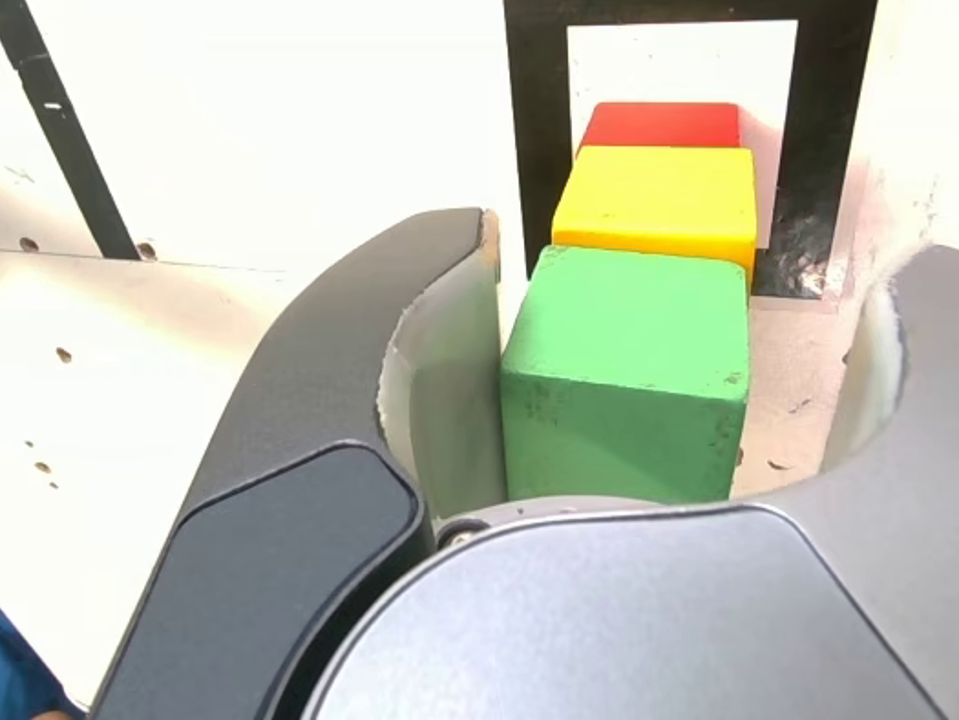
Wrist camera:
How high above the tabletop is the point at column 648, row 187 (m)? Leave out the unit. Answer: 0.063
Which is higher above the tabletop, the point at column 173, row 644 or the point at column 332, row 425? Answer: point at column 173, row 644
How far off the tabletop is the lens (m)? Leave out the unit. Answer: 0.207
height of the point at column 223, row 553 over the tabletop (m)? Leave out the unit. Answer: 0.175
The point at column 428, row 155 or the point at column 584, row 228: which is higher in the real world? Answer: point at column 584, row 228
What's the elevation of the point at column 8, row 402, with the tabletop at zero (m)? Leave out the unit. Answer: 0.000
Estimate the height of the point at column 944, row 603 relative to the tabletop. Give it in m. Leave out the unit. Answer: 0.169
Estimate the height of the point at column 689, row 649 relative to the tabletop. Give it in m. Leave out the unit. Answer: 0.177
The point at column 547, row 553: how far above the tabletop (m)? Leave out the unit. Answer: 0.172
